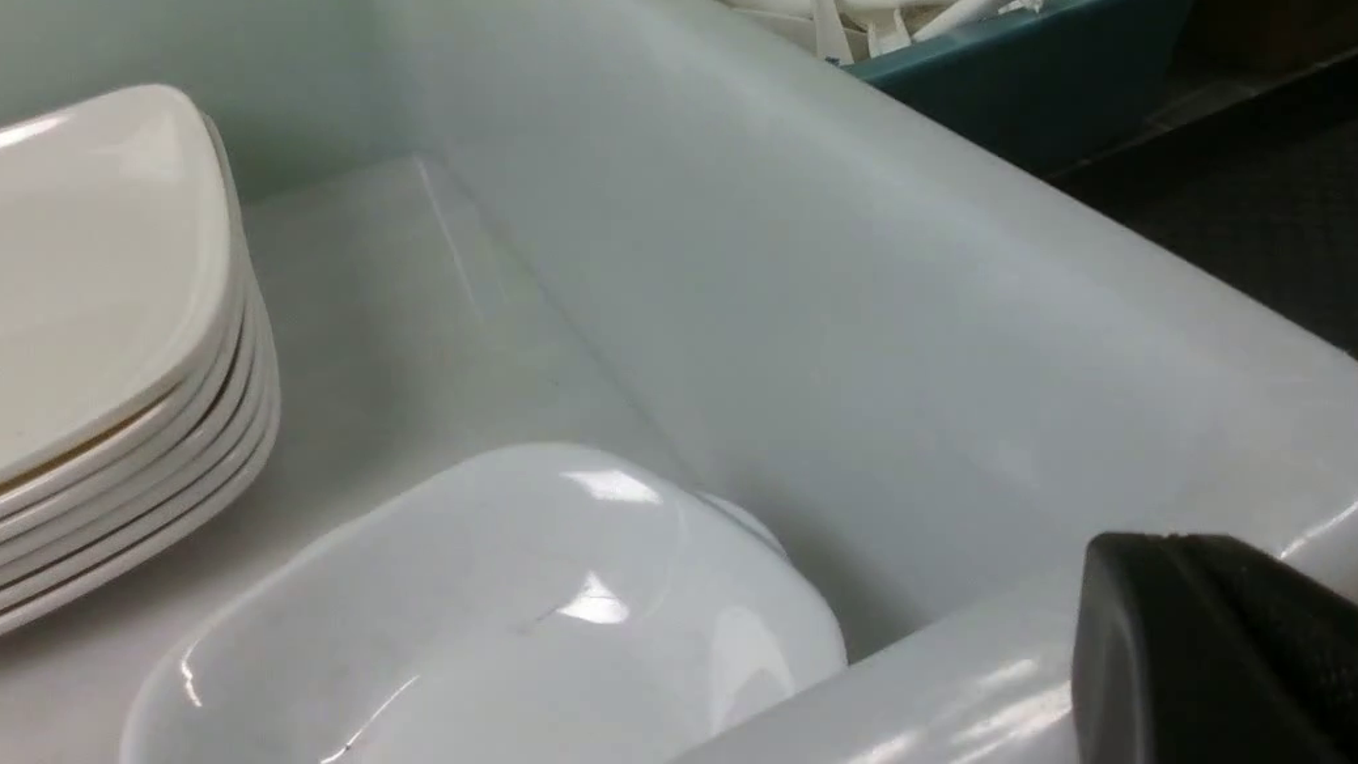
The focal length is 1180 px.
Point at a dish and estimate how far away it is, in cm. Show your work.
Pixel: (504, 622)
Edge pixels: (232, 603), (826, 603)
Span in pixels = 826 - 232 = 594 px
Actual span ≈ 13.2 cm
Distance from the camera = focal length * actual span / span in pixels = 1180 * 13.2 / 594 = 26.2 cm
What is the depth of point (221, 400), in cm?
35.2
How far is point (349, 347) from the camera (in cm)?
45.8
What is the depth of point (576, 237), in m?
0.411
